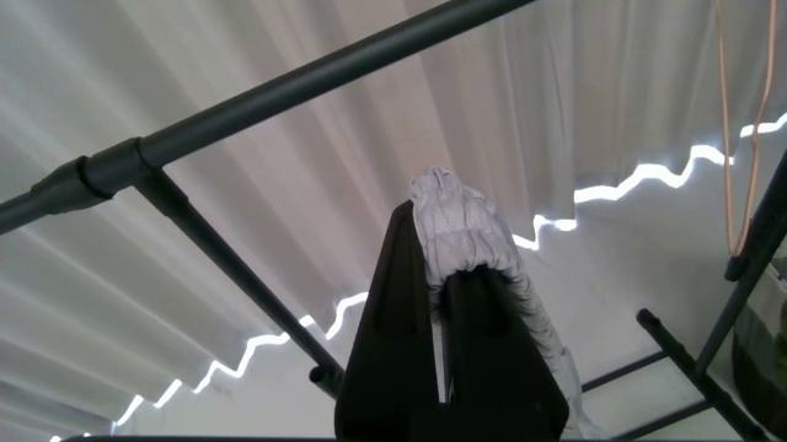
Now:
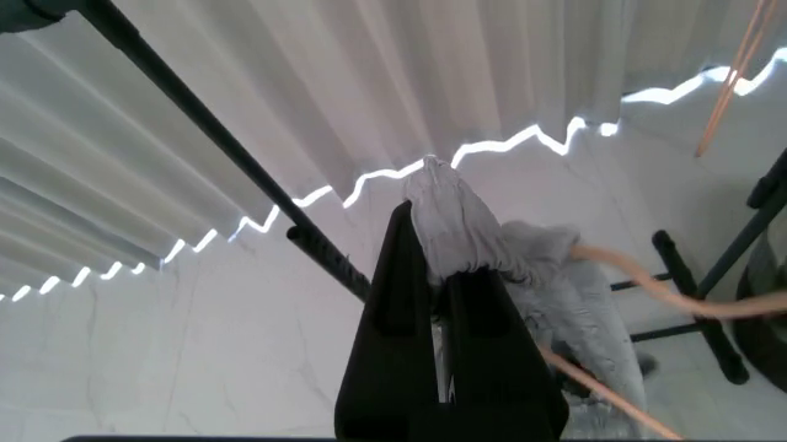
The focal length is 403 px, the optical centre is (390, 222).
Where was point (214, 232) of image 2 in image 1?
[178, 383]
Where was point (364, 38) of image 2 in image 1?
[338, 168]
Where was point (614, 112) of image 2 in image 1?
[570, 209]
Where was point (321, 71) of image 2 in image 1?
[297, 201]
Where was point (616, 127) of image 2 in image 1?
[575, 222]
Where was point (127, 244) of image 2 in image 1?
[71, 411]
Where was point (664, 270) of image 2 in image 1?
[658, 349]
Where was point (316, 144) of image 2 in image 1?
[293, 270]
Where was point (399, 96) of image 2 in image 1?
[372, 215]
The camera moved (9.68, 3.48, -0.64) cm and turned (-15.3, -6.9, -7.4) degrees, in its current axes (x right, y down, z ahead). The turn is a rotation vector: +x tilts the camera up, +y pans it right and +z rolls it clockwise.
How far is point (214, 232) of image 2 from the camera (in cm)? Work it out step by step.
Same point in image 1: (178, 383)
Lens distortion: small
Corrected for the turn = (178, 383) rotated by (15.3, 6.9, 7.4) degrees = (236, 241)
Shift in x = 236 - 214 = 22 px
Pixels from centre = 236 - 390 = -154 px
Depth = (focal length × move right - pixels from centre × move ahead) / shift = (403 × 9.68 - (-154) × (-0.64)) / 22 = (3901.04 - 98.56) / 22 = 3802.48 / 22 = 172.8 cm
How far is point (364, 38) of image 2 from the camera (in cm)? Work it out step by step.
Same point in image 1: (338, 168)
Lens distortion: small
Corrected for the turn = (338, 168) rotated by (15.3, 6.9, 7.4) degrees = (400, 49)
Shift in x = 400 - 364 = 36 px
Pixels from centre = 400 - 390 = 10 px
Depth = (focal length × move right - pixels from centre × move ahead) / shift = (403 × 9.68 - 10 × (-0.64)) / 36 = (3901.04 - (-6.4)) / 36 = 3907.44 / 36 = 108.5 cm
